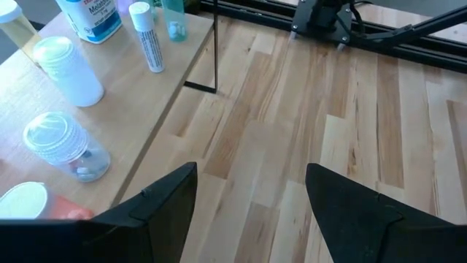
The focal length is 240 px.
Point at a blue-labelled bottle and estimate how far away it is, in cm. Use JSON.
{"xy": [174, 23], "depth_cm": 27.8}
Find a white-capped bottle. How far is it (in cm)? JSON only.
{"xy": [143, 12], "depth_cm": 20.7}
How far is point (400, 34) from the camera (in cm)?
47.0
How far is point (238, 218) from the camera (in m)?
0.332
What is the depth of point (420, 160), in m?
0.388
